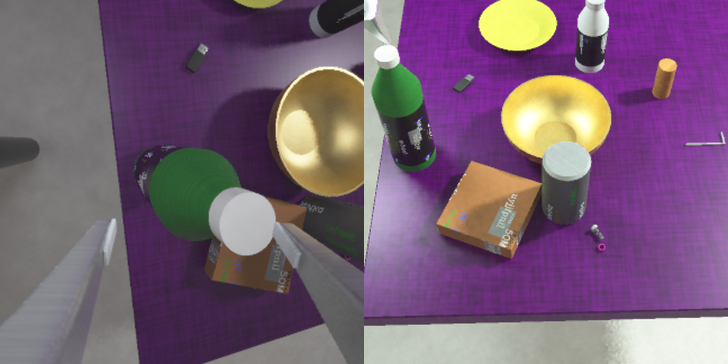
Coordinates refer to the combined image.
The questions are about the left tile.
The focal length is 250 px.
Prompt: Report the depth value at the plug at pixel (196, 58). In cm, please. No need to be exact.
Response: 31 cm

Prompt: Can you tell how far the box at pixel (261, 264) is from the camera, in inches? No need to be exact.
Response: 15 in

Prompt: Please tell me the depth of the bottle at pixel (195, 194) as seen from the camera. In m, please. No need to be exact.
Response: 0.15 m

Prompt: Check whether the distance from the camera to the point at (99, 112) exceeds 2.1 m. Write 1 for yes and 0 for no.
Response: 0

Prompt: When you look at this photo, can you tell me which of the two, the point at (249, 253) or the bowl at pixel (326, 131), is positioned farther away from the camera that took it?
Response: the bowl at pixel (326, 131)

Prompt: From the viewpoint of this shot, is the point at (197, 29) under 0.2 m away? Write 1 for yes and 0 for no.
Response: 0

